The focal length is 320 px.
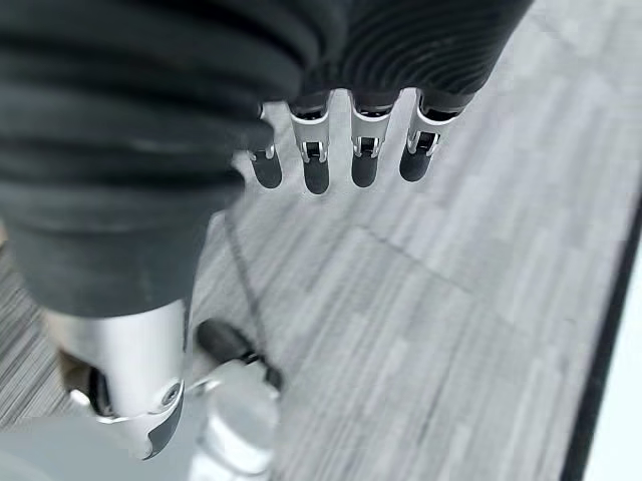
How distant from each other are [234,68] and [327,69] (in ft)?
0.109

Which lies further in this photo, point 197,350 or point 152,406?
point 197,350

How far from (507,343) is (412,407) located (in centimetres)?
26.9

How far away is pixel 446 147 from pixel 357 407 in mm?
652

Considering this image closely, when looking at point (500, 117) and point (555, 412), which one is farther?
point (500, 117)

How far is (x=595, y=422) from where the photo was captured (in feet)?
2.240

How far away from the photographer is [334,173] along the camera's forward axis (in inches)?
28.75

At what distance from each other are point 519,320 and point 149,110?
0.871m

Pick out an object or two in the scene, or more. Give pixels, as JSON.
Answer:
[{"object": "grey striped carpet floor", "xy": [452, 300]}]

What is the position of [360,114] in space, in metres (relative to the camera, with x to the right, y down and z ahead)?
(0.025, -0.065, 0.146)

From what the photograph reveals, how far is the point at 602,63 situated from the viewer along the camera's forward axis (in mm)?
1001

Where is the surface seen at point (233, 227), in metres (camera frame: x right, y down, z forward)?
(-0.149, -0.057, 0.655)

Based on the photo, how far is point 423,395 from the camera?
64.7 centimetres

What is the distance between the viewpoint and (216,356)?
59.2 cm

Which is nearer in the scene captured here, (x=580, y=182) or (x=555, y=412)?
(x=555, y=412)

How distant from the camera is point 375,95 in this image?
0.398ft

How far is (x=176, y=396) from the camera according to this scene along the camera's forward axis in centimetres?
9.7

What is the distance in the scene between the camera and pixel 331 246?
2.252 ft
